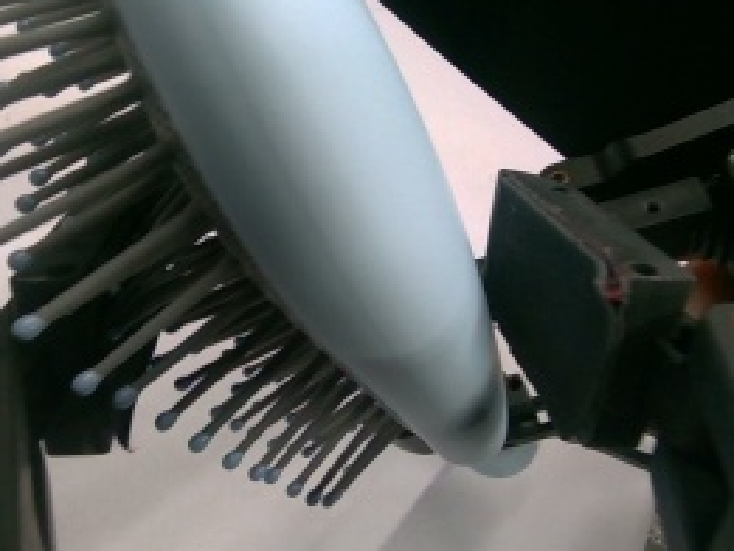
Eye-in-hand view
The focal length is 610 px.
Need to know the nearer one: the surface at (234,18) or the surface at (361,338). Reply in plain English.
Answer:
That would be the surface at (234,18).
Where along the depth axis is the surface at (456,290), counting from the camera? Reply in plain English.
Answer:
9.6 centimeters.
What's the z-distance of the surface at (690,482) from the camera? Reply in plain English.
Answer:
The surface at (690,482) sits about 8.1 centimeters away.
